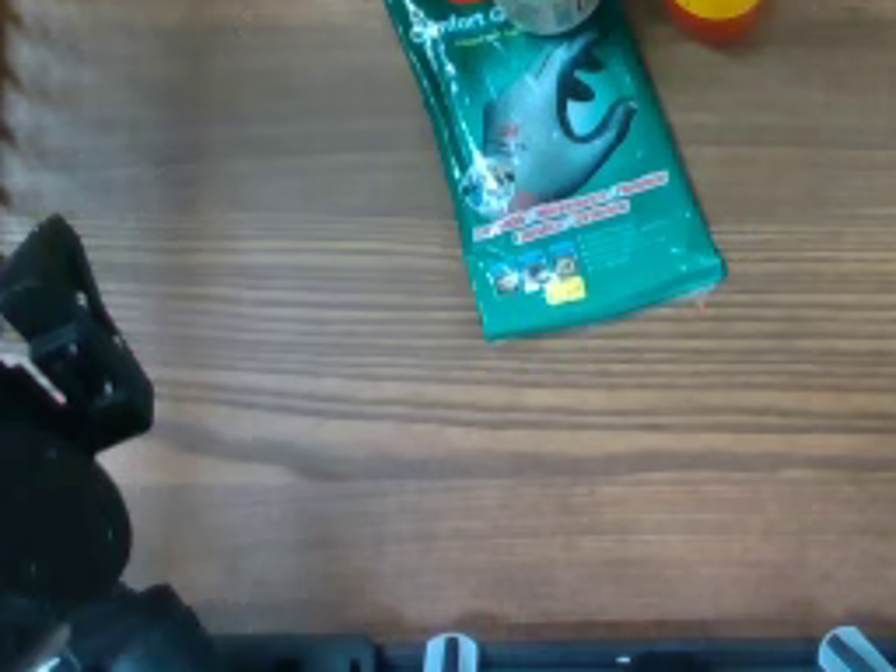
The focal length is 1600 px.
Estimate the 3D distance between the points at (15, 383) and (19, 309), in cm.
2.5
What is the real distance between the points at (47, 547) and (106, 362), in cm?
12.2
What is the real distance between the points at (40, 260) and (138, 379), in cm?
5.1
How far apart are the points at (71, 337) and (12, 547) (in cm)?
12.7
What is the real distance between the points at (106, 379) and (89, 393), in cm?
0.8
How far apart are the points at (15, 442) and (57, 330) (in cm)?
10.0
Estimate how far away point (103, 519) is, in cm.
41.5
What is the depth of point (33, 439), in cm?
41.9
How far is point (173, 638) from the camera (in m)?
0.700
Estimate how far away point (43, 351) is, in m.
0.509
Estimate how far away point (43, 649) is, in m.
0.401
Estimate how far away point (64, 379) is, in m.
0.515
